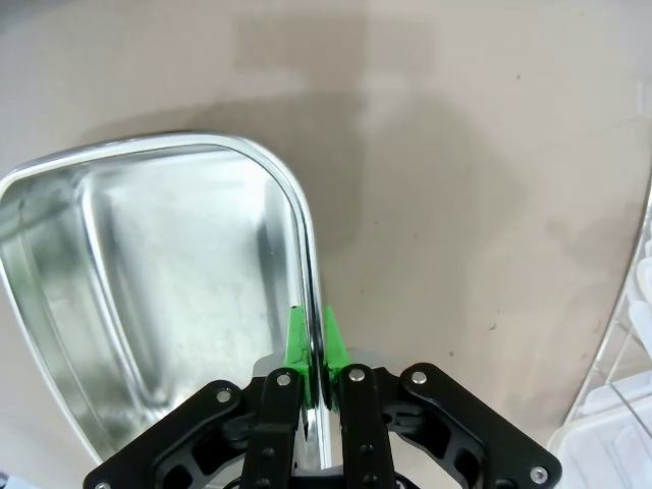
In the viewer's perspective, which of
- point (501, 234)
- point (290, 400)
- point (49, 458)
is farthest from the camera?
point (49, 458)

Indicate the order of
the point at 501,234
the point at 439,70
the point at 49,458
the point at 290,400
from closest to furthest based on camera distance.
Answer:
the point at 290,400, the point at 439,70, the point at 501,234, the point at 49,458

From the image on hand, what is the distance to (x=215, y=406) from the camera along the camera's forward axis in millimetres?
92

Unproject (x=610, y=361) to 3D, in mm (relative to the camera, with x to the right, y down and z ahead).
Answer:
(182, 71, 183)

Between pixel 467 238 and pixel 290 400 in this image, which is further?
pixel 467 238

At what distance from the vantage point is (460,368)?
0.182 meters

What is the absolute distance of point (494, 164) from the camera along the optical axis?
5.74 inches

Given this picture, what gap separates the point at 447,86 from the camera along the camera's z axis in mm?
135

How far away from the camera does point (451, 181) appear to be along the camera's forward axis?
0.489 feet

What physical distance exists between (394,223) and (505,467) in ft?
0.354

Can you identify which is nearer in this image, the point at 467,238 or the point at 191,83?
the point at 191,83

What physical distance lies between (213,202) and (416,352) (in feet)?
0.396

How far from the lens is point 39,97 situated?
13.5cm

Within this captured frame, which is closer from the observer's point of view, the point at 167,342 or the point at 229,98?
the point at 229,98

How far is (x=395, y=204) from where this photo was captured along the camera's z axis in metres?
0.153

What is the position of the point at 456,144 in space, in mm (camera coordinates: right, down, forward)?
(53, -44, 143)

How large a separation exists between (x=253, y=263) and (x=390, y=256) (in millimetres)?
60

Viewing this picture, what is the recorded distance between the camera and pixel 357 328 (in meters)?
0.174

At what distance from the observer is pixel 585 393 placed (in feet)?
0.628

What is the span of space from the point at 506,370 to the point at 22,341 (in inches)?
12.42

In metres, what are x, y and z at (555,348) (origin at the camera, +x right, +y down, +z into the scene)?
(0.128, 0.056, 0.179)

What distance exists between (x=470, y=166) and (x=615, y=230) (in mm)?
95

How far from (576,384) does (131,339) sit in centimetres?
26.6
